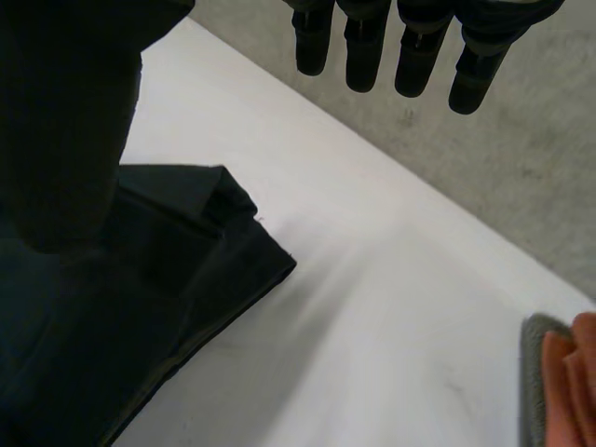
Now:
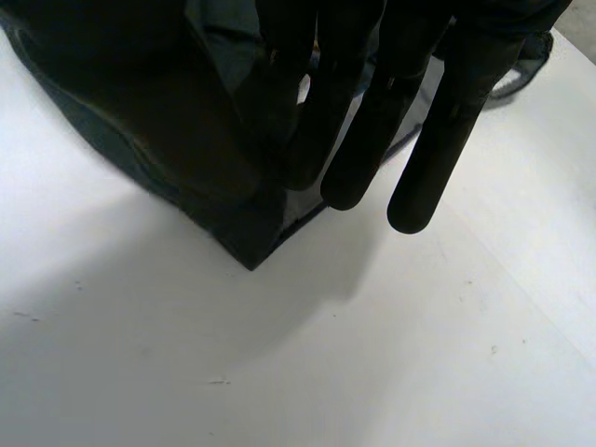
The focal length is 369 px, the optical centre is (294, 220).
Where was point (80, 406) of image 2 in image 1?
out of view
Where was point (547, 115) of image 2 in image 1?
[390, 281]
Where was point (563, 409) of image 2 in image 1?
out of view
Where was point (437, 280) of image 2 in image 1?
out of view
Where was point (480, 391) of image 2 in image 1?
out of view
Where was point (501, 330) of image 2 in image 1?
out of view
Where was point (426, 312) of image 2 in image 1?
out of view
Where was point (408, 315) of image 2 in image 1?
out of view
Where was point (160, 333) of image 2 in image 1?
out of view
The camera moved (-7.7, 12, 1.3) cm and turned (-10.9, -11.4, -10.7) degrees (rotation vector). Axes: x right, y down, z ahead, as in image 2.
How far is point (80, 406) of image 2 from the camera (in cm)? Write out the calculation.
In image 1: out of view, so can't triangulate
Depth ≈ 10.8 cm
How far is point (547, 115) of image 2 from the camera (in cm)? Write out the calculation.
In image 1: (390, 281)
Lens distortion: small
With the camera's turn undone = (390, 281) rotated by (10.9, 11.4, 10.7) degrees = (463, 237)
Disparity in y = 237 - 115 = 122 px
Pixels from centre = 237 - 220 = 17 px
Depth = (focal length × move down - pixels from centre × move ahead) / disparity = (369 × 12 - 17 × 1.3) / 122 = (4428 - 22.1) / 122 = 4405.9 / 122 = 36.1 cm
